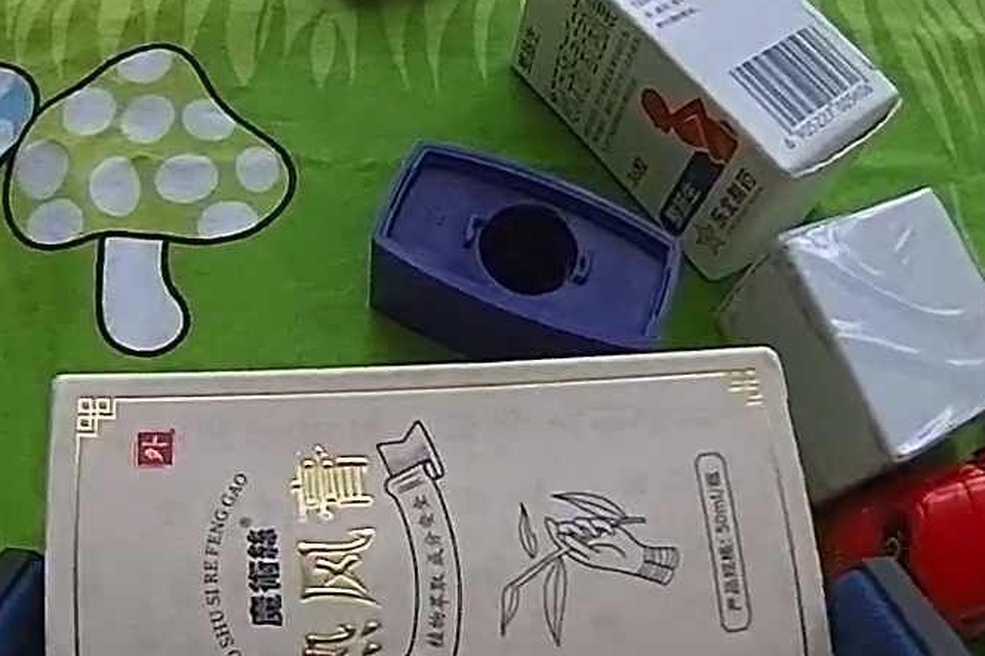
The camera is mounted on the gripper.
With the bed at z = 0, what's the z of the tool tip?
about 2.1 cm
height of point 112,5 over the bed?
about 0.0 cm
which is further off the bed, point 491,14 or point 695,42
point 695,42
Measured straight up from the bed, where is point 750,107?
about 3.9 cm
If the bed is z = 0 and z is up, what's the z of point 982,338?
about 3.2 cm
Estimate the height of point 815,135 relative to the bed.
about 3.9 cm
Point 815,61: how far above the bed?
about 3.9 cm
